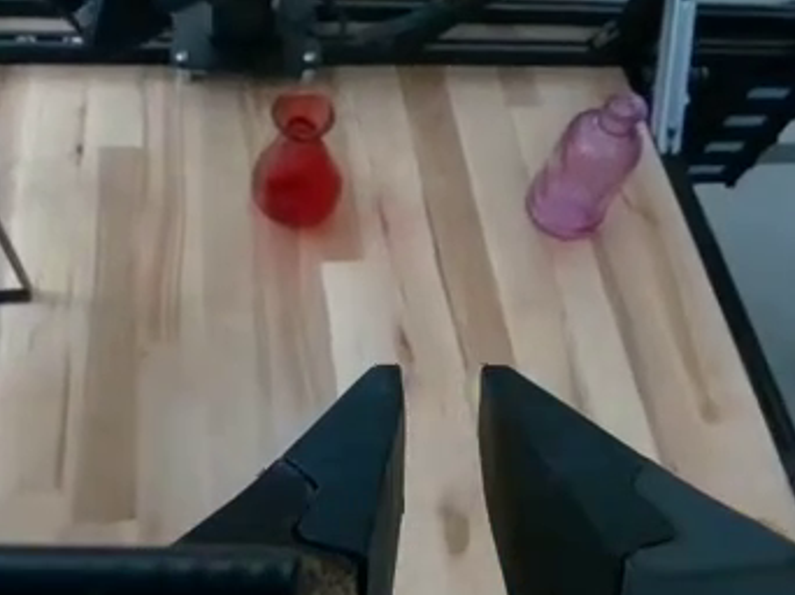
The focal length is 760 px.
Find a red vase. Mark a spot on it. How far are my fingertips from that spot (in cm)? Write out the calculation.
Where the fingertips would meet: at (451, 401), depth ≈ 11.0 cm
Red vase: at (296, 173), depth ≈ 54.4 cm
Ahead = object depth - fingertip depth = 54.4 - 11.0 = 43.4 cm
Right of the fingertips ≈ -7.1 cm
Down from the fingertips ≈ -8.8 cm
Total distance = √(ahead² + right² + down²) = √(43.4² + (-7.1)² + (-8.8)²) = 44.8 cm
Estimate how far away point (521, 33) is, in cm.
72.8
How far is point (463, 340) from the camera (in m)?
0.556
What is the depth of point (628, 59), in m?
0.732
